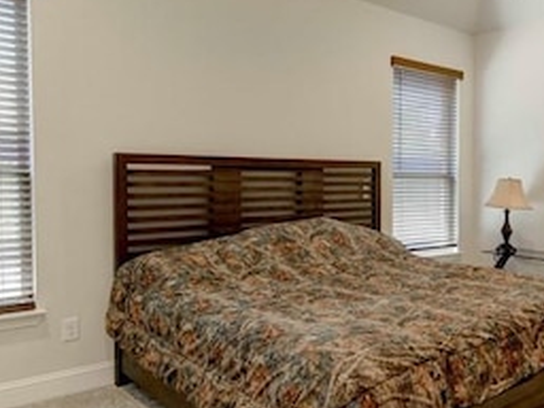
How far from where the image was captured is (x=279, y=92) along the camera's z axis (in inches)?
155

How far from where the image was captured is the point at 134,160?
3.41 meters

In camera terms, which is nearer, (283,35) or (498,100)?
(283,35)

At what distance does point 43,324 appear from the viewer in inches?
129

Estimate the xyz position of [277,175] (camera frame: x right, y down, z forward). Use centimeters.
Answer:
(8, -20, 391)

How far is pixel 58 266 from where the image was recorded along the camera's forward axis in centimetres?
330

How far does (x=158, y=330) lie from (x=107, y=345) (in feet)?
2.41

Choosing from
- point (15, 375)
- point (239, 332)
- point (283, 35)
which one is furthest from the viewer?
point (283, 35)

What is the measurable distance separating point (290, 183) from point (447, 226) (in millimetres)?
1858

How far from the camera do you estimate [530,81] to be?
174 inches

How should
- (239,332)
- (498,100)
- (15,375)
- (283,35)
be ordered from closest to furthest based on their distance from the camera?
1. (239,332)
2. (15,375)
3. (283,35)
4. (498,100)

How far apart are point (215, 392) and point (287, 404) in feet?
1.62

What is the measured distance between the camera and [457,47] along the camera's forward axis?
482 centimetres

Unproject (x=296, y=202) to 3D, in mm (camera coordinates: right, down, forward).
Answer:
(212, -8, 3982)

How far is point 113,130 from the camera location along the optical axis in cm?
341

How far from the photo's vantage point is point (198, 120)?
366cm

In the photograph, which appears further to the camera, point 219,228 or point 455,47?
point 455,47

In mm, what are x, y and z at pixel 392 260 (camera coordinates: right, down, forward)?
(795, 365, 3500)

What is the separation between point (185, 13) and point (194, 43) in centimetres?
18

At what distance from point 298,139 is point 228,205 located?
2.42ft

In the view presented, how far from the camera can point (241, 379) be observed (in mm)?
2111

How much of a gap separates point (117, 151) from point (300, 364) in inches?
78.0
